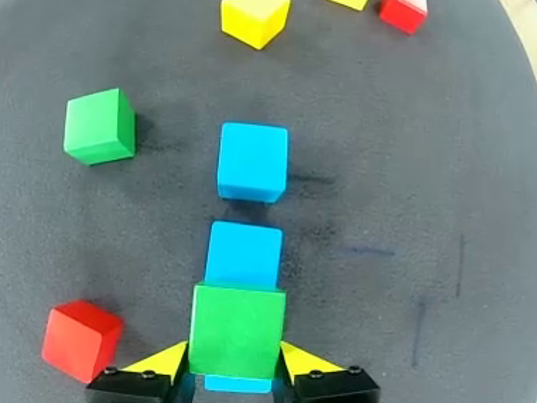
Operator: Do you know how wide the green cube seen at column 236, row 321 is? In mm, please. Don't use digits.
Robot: Twenty-six millimetres
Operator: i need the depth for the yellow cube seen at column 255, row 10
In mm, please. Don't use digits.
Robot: One hundred thirty millimetres
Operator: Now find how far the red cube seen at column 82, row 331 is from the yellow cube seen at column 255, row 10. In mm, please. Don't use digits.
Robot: One hundred eighty-seven millimetres
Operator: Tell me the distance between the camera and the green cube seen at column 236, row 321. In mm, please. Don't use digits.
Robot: Eighty-three millimetres
